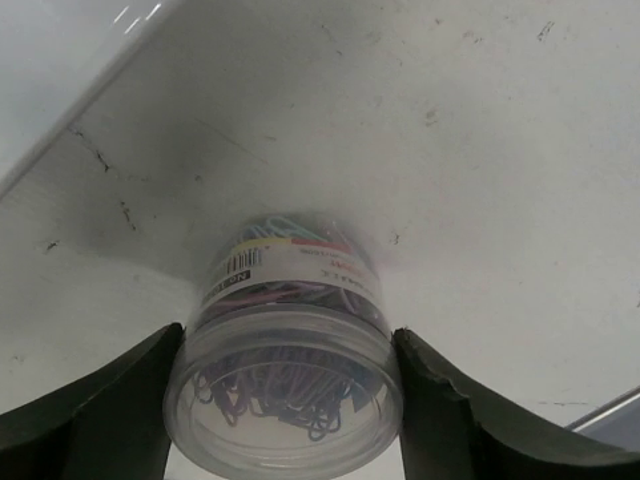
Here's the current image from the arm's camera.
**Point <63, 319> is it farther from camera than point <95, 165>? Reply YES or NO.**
YES.

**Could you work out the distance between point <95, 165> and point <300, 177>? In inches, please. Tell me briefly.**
A straight line from point <95, 165> to point <300, 177> would be 2.1 inches long.

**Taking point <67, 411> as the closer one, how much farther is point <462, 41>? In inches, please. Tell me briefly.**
Point <462, 41> sits deeper in the scene than point <67, 411>, by 1.8 inches.

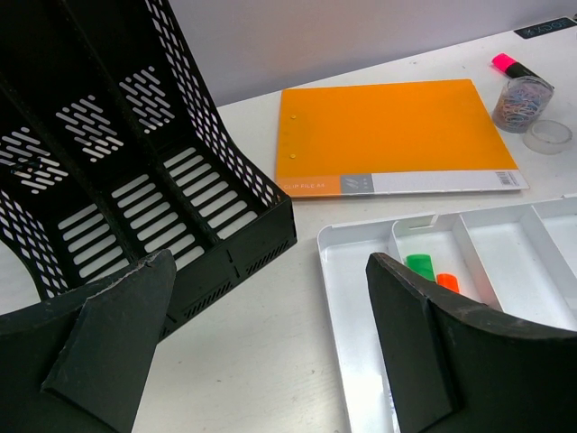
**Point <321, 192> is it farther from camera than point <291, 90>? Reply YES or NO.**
NO.

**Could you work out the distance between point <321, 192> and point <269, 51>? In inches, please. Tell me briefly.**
A straight line from point <321, 192> to point <269, 51> would be 10.5 inches long.

